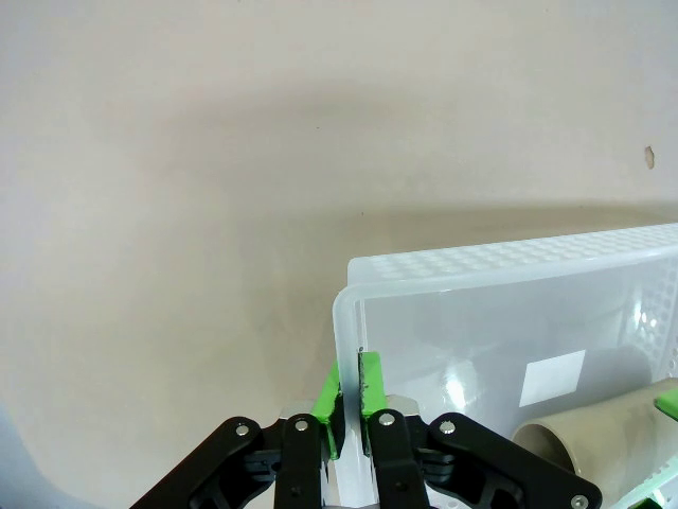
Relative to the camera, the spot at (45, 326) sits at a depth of 24.3 centimetres.
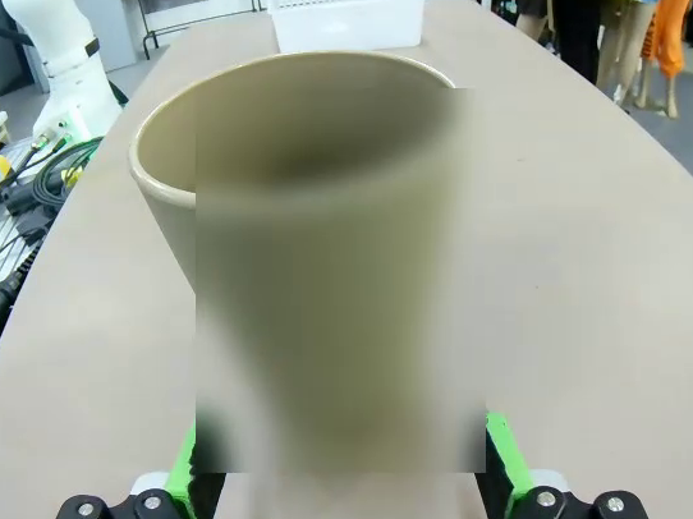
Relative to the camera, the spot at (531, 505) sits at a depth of 8.5 centimetres.
